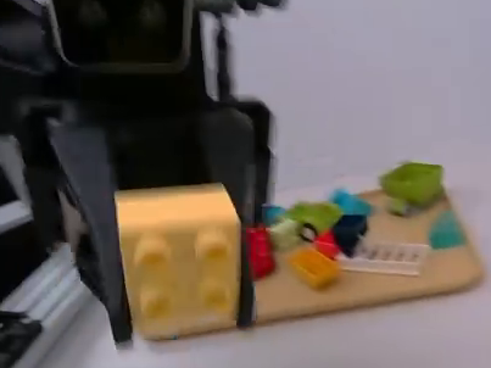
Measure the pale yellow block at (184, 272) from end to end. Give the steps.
True span ≈ 4.1 cm
Edges: (175, 187), (190, 326)
Span in the image = sqrt((190 - 175)^2 + (326 - 187)^2) = 140 px
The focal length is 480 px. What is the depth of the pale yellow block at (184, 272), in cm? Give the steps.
Depth = focal length * true span / span in the image = 480 * 4.1 / 140 = 14.1 cm
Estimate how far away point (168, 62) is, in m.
0.180
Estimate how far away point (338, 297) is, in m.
0.501
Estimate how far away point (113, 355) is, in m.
0.522
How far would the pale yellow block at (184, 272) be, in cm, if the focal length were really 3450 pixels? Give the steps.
Depth = focal length * true span / span in the image = 3450 * 4.1 / 140 = 101.0 cm
